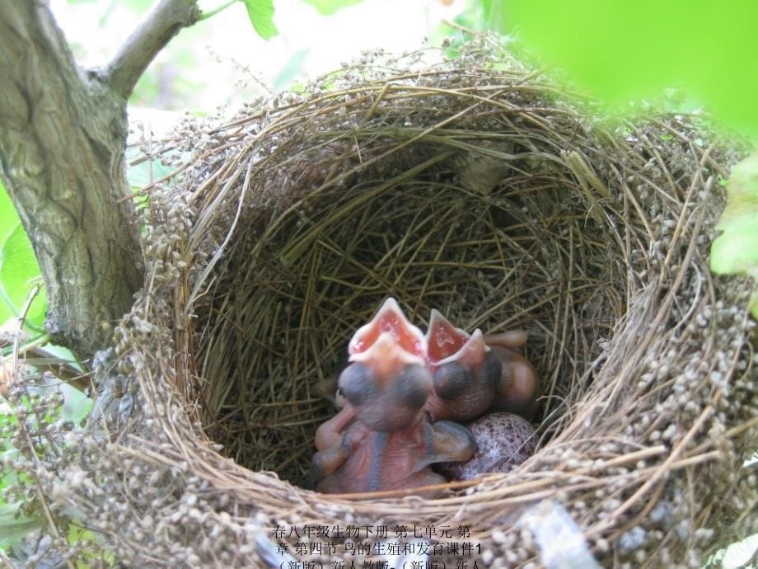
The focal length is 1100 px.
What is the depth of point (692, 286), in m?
0.189
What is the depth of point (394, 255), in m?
0.257
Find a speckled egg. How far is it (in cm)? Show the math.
Pixel: (494, 446)
Edge pixels: (446, 477), (531, 425)
Size in pixels = √((531 - 446)² + (477 - 425)²) = 100 px
Real size ≈ 2.0 cm
Depth = focal length × real size / size in pixels = 1100 × 2.0 / 100 = 22.0 cm
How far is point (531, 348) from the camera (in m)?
0.250
